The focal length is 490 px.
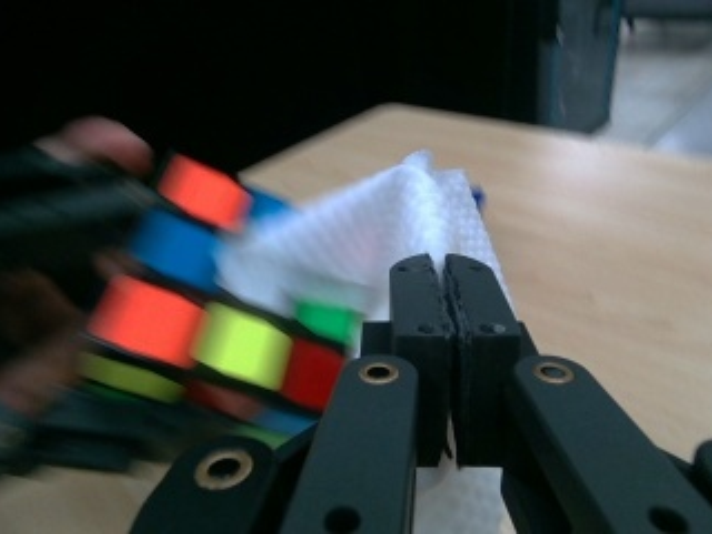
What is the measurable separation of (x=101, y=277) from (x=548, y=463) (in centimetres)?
16.8

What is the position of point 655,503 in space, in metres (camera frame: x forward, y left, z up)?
(0.044, -0.029, -0.023)

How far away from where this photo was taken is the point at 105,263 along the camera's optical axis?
0.177m

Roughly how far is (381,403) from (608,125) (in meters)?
2.226

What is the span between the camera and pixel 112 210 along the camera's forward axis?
0.548ft

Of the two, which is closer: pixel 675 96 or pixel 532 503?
pixel 532 503

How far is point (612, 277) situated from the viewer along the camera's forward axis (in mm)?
324

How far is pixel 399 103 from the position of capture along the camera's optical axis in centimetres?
157.6

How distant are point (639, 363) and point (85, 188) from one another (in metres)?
0.281

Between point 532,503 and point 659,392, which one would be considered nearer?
point 532,503

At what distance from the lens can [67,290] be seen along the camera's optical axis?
0.578ft

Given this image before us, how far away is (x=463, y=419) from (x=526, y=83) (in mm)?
1518

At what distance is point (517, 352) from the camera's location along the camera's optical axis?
74 millimetres

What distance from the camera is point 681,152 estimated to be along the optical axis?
5.560 ft

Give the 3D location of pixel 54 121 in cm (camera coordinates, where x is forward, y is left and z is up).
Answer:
(96.2, 56.9, 27.7)

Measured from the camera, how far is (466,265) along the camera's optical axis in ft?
0.322

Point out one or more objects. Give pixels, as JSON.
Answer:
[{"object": "white wipe", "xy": [372, 239]}]

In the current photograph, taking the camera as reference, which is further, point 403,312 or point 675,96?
point 675,96
